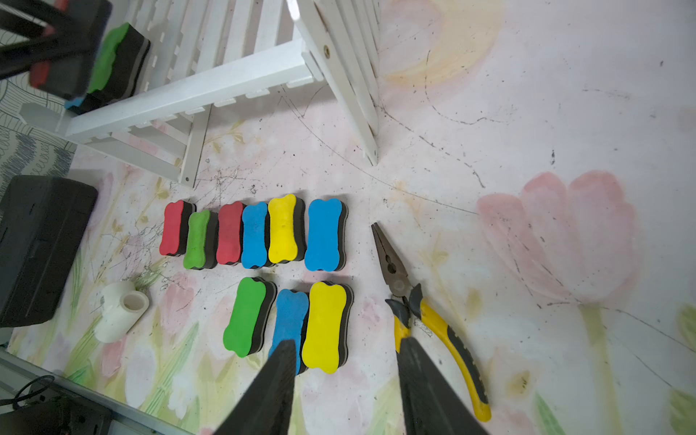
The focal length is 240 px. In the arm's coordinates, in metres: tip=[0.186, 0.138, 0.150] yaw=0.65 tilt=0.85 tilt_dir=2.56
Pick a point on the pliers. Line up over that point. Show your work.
Pliers: pixel (407, 302)
Where the gripper would land: (398, 325)
Offset right in the image ≈ 0.008 m
Offset up in the image ≈ 0.017 m
Image right, in the arm's axes = (cos(yaw), sin(yaw)) = (cos(0.65), sin(0.65)) = (0.796, 0.605)
Image up, in the arm's axes = (-sin(yaw), cos(yaw)) = (-0.605, 0.796)
Move = offset right × image right + offset up × image up = 0.008 × (0.796, 0.605) + 0.017 × (-0.605, 0.796) = (-0.004, 0.018) m
Goal = tip + move = (0.186, 0.138) + (-0.004, 0.018) = (0.182, 0.156) m
Distance to move = √((-0.004)² + 0.018²) = 0.018 m
Lined up before moving (within 0.02 m)? 0.018 < 0.02, so yes
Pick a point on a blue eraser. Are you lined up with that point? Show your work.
Blue eraser: pixel (293, 301)
Where the gripper would land: (398, 325)
Offset right in the image ≈ -0.102 m
Offset up in the image ≈ 0.017 m
Image right, in the arm's axes = (cos(yaw), sin(yaw)) = (cos(0.65), sin(0.65)) = (0.796, 0.605)
Image up, in the arm's axes = (-sin(yaw), cos(yaw)) = (-0.605, 0.796)
Move = offset right × image right + offset up × image up = -0.102 × (0.796, 0.605) + 0.017 × (-0.605, 0.796) = (-0.091, -0.048) m
Goal = tip + move = (0.186, 0.138) + (-0.091, -0.048) = (0.095, 0.090) m
Distance to move = √((-0.091)² + (-0.048)²) = 0.103 m
Lined up (within 0.02 m)? 0.103 ≥ 0.02, so no
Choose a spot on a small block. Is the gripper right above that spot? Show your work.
Small block: pixel (177, 210)
Where the gripper would land: (398, 325)
Offset right in the image ≈ -0.297 m
Offset up in the image ≈ 0.127 m
Image right, in the arm's axes = (cos(yaw), sin(yaw)) = (cos(0.65), sin(0.65)) = (0.796, 0.605)
Image up, in the arm's axes = (-sin(yaw), cos(yaw)) = (-0.605, 0.796)
Move = offset right × image right + offset up × image up = -0.297 × (0.796, 0.605) + 0.127 × (-0.605, 0.796) = (-0.313, -0.079) m
Goal = tip + move = (0.186, 0.138) + (-0.313, -0.079) = (-0.127, 0.059) m
Distance to move = √((-0.313)² + (-0.079)²) = 0.323 m
Lined up (within 0.02 m)? 0.323 ≥ 0.02, so no
